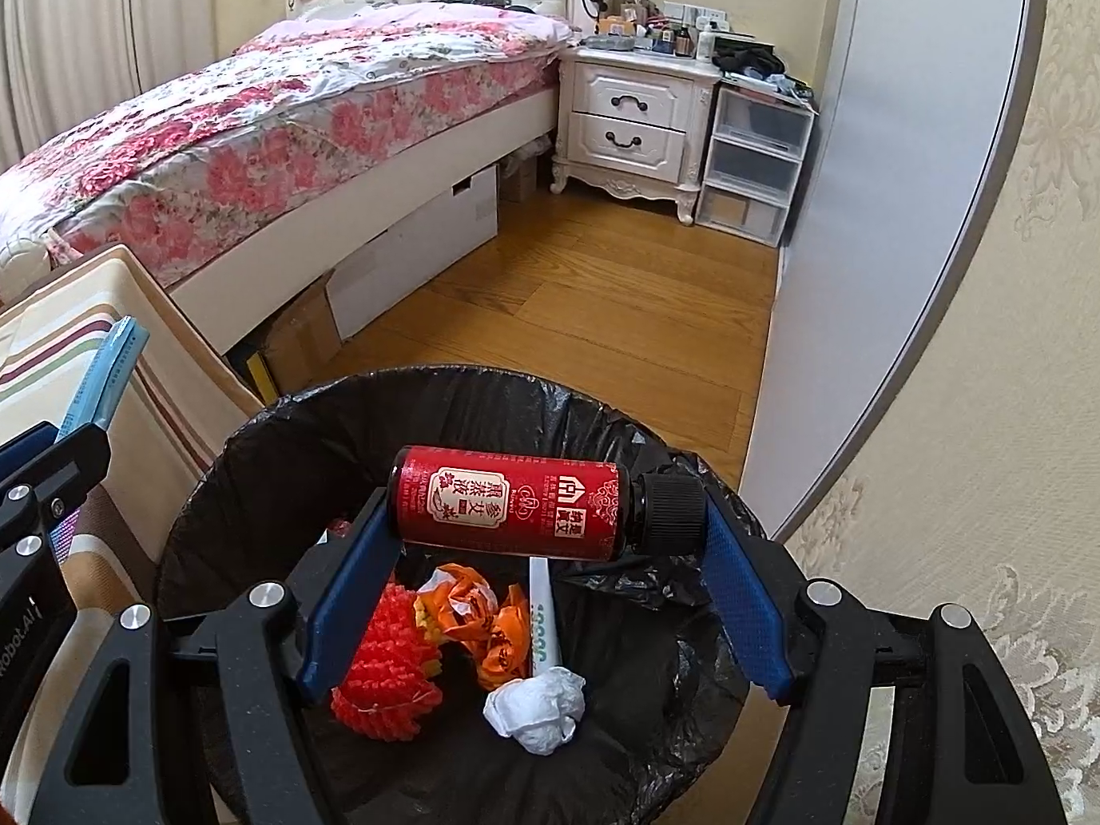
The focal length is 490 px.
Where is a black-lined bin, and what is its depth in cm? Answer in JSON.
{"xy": [228, 487], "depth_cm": 22.7}
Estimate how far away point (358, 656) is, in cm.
18.0
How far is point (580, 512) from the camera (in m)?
0.102
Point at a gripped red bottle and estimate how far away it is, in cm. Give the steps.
Position in the image: (515, 501)
Edges: (542, 556), (550, 458)
Size in the image = sqrt((550 - 542)^2 + (556 - 458)^2) = 98 px
Actual size: about 2.2 cm
Depth = focal length * actual size / size in the image = 490 * 2.2 / 98 = 11.0 cm
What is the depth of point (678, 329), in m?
1.223
